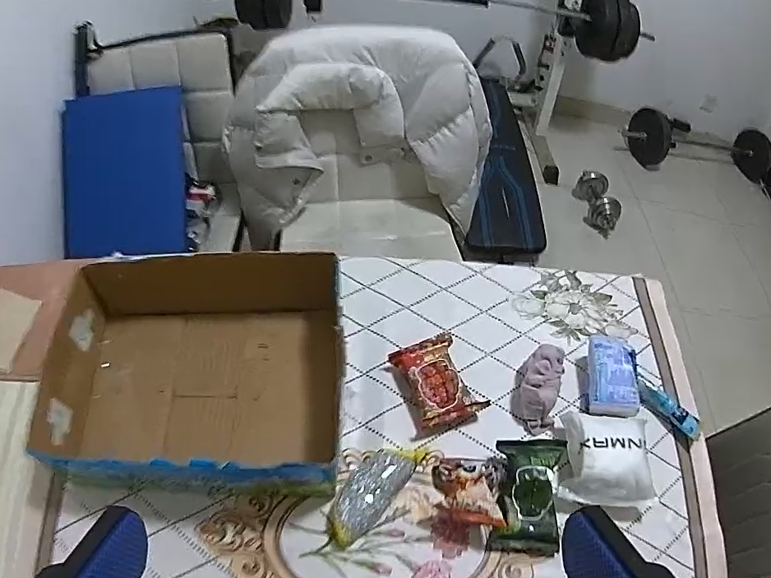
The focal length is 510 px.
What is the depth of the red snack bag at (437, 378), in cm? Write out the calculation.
Real size ~ 10.7 cm
Endpoints: (421, 342), (457, 423)
Apparent size = sqrt((457 - 421)**2 + (423 - 342)**2) = 89 px
Depth = focal length * real size / apparent size = 510 * 10.7 / 89 = 61.3 cm
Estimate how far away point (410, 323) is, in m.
0.66
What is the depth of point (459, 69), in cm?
91.9
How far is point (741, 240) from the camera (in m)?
1.80
